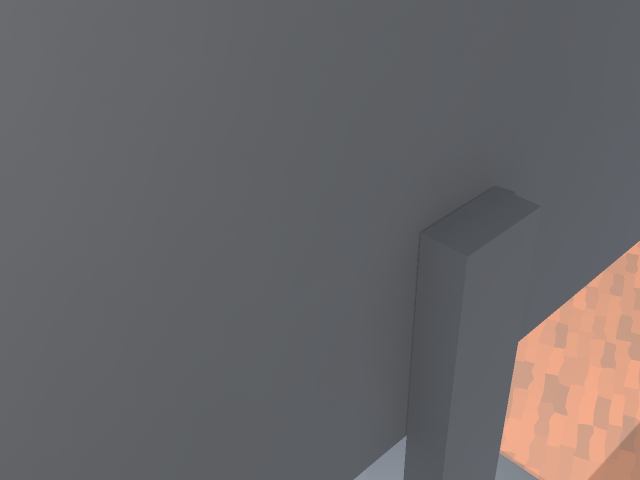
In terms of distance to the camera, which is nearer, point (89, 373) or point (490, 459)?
point (89, 373)

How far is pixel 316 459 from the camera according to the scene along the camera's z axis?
1.188ft

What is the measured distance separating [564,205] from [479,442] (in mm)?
139

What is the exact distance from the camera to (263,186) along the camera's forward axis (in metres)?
0.26

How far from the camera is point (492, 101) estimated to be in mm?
345

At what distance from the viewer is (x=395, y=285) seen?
349 mm

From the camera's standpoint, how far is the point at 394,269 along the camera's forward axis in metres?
0.34

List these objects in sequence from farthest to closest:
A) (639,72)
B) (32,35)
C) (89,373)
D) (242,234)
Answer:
(639,72) → (242,234) → (89,373) → (32,35)

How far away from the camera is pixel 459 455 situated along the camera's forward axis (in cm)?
41.2

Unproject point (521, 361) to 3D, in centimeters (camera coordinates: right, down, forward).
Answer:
(17.2, 10.4, 67.9)

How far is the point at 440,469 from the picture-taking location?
0.41 meters

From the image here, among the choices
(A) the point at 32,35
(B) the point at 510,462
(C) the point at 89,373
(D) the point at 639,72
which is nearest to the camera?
(A) the point at 32,35

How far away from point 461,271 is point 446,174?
4.2 cm

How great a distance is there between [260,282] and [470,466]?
0.21 metres

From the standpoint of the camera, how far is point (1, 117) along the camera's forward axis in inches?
7.42

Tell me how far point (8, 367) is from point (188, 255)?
2.46 inches

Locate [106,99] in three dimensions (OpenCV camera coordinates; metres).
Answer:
(-0.056, -0.037, 0.207)

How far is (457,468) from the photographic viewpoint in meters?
0.42

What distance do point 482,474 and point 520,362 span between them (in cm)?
24.3

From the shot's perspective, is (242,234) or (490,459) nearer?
(242,234)

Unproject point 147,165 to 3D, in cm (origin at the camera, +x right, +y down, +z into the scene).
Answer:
(-4.9, -2.1, 22.5)

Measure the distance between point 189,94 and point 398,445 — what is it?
1.397 ft

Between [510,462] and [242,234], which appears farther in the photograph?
[510,462]
